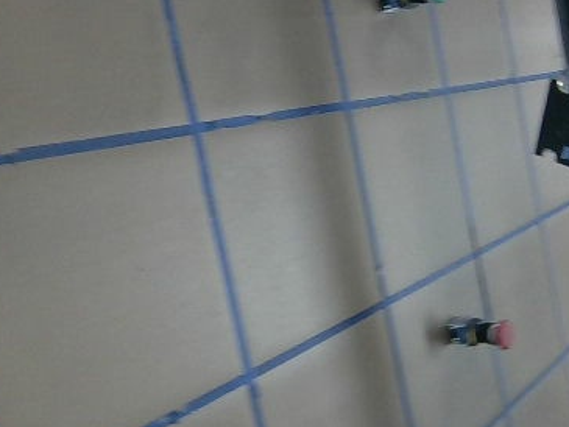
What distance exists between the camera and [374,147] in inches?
34.64

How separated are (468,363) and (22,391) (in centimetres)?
65.4

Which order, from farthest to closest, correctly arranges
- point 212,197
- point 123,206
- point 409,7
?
point 409,7
point 212,197
point 123,206

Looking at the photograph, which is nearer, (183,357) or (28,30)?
(28,30)

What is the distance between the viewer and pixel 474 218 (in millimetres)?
1055

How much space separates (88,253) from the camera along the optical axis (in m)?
0.58

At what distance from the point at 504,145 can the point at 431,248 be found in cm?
28.9

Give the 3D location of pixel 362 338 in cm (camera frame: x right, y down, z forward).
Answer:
(9.1, 14.6, 84.0)

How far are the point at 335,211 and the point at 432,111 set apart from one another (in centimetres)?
26.3

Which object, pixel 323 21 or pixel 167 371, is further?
pixel 323 21

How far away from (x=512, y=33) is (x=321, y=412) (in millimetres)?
741

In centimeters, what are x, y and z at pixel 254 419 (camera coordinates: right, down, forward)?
(-2.8, 20.0, 70.6)

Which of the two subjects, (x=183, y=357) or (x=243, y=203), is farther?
(x=243, y=203)

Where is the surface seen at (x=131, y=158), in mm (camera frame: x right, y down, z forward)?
(-129, -47, 617)

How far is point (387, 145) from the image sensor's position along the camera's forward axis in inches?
35.44

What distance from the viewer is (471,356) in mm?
1016

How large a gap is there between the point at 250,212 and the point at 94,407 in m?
0.24

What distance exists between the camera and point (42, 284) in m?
0.55

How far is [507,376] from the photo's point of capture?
109.0 centimetres

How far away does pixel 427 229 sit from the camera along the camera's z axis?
0.96m

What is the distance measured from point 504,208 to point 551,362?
0.29 metres

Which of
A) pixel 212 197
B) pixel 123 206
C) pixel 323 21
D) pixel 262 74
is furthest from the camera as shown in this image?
pixel 323 21

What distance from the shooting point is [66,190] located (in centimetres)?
57.1
